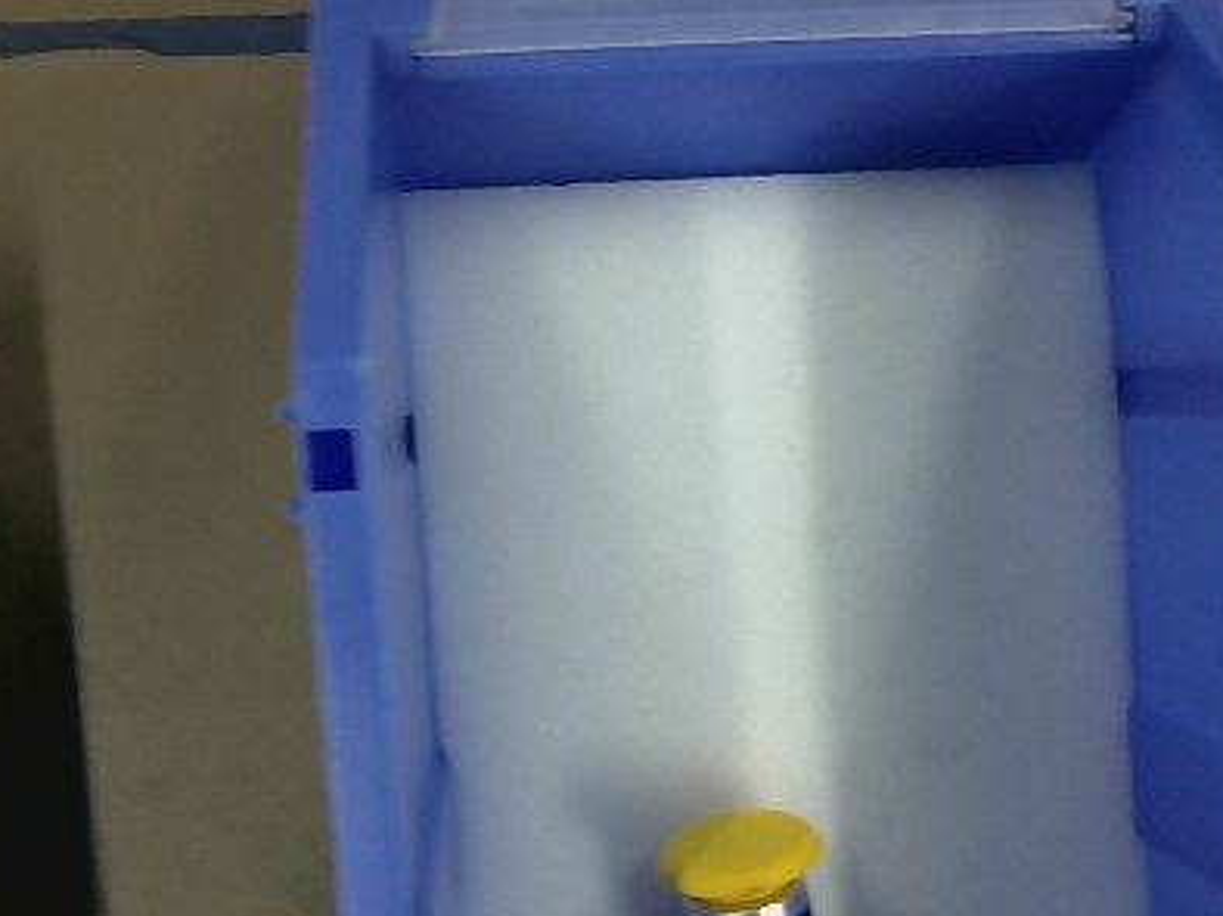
The span of the yellow button from edge to edge is 3.7 centimeters.
